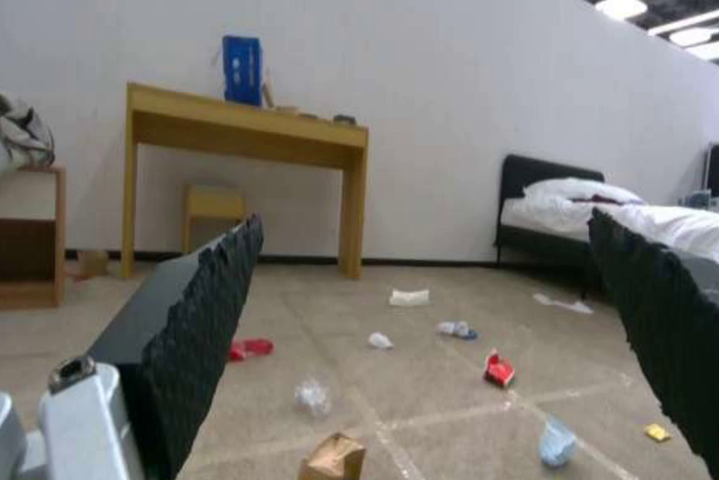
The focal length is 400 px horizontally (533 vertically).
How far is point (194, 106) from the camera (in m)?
2.229
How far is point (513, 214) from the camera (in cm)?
368.1
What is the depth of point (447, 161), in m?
3.530
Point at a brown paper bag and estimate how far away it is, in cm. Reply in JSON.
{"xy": [329, 473], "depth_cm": 79.5}
